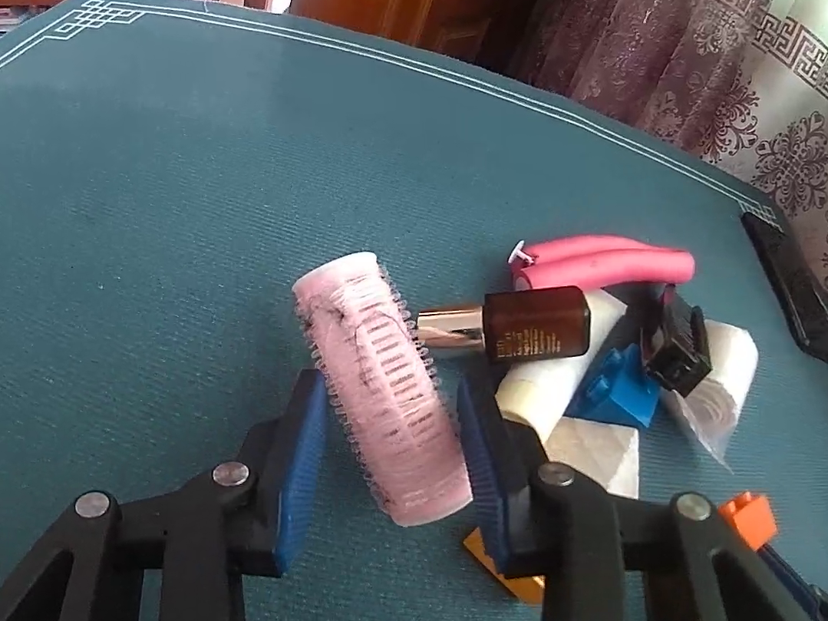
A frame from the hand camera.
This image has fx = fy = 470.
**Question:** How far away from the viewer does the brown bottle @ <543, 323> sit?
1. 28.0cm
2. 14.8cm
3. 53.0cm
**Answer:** 2

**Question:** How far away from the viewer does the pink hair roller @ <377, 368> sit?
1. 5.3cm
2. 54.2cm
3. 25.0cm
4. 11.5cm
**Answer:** 4

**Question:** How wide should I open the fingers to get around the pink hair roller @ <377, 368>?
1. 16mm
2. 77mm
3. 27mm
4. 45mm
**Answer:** 3

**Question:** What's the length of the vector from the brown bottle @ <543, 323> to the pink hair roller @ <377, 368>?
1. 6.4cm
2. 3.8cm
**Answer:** 1

